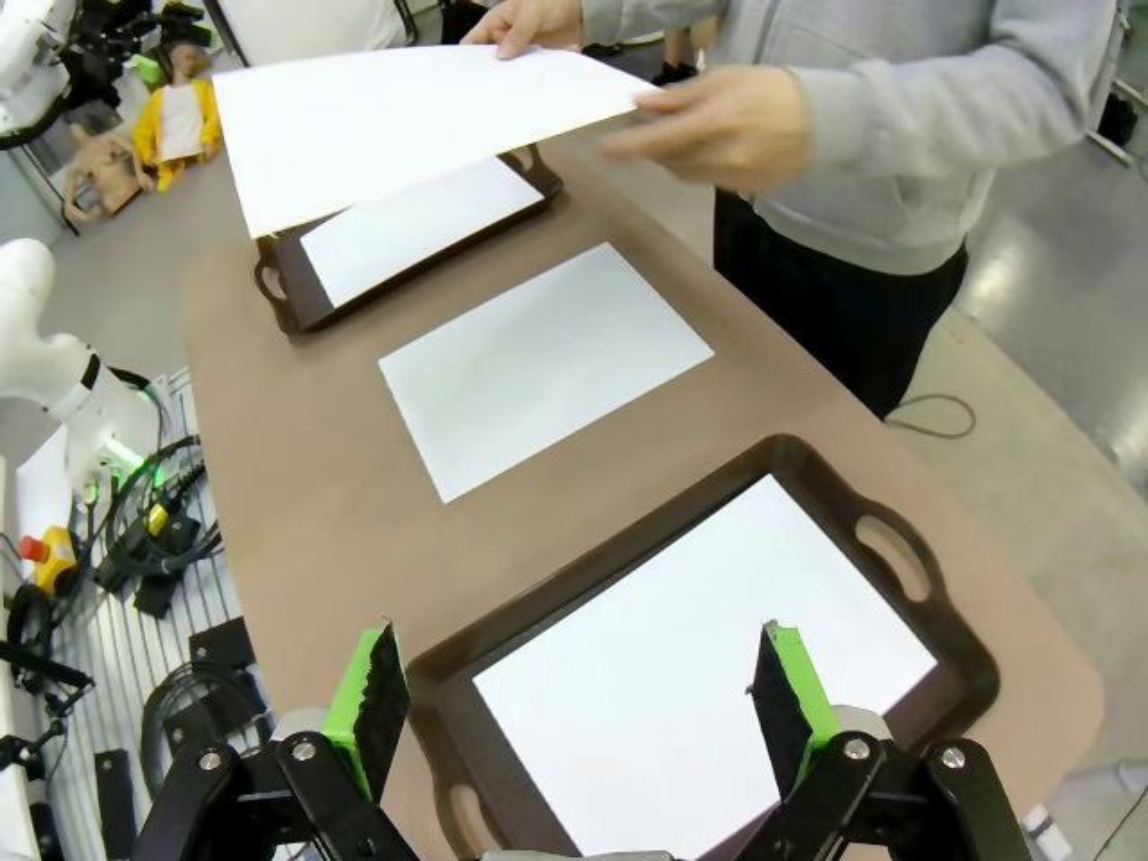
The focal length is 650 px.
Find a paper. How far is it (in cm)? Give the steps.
Pixel: (560, 350)
Edge pixels: (411, 432), (657, 296)
Span in the image = sqrt((657 - 411)^2 + (432 - 296)^2) = 281 px
Actual span ≈ 29.1 cm
Distance = focal length * actual span / span in the image = 650 * 29.1 / 281 = 67.3 cm
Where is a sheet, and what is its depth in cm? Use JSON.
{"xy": [381, 237], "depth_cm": 80.3}
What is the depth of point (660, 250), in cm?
70.9
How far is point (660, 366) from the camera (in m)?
0.623
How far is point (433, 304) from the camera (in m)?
0.723
